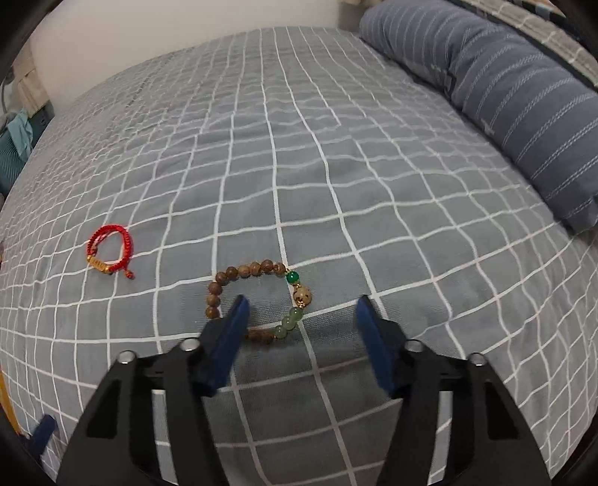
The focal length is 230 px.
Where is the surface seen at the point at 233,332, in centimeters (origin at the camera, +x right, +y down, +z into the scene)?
(-3.1, 3.9, 9.1)

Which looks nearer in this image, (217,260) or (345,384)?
(345,384)

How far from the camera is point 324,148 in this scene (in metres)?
0.237

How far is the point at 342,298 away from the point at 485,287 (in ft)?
0.388

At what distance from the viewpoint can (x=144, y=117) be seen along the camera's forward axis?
0.331 m

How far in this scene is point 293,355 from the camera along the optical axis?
124mm

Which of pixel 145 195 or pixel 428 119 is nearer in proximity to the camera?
pixel 145 195

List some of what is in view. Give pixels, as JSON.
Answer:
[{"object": "blue striped pillow", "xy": [504, 97]}]

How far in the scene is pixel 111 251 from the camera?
6.25 inches

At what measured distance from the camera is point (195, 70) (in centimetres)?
46.4

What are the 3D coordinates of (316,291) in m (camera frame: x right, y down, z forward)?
(0.007, 0.031, 0.145)

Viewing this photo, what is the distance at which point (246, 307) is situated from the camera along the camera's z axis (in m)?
0.117

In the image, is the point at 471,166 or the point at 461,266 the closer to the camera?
the point at 461,266

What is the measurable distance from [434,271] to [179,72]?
77.5cm

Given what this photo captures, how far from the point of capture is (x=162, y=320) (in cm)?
12.9

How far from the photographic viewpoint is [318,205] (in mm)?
186

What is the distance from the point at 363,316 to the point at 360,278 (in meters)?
0.045

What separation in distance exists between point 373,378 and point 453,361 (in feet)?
0.205
